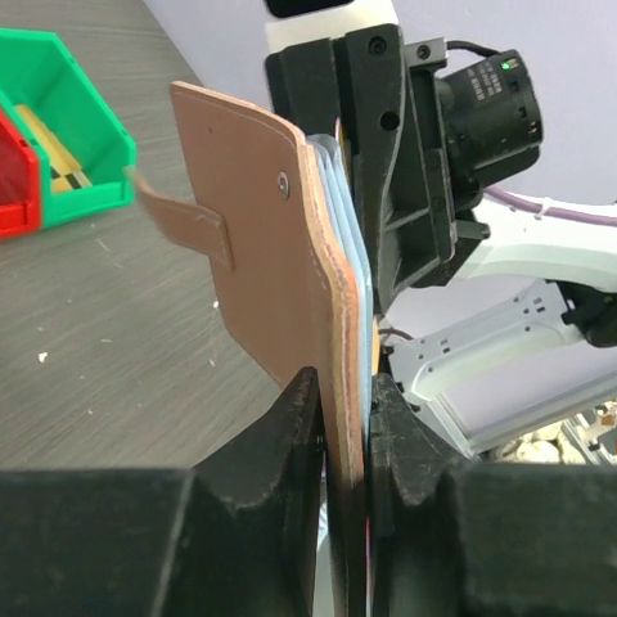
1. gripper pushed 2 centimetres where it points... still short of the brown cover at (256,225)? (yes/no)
Yes.
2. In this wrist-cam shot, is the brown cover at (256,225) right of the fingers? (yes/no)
No.
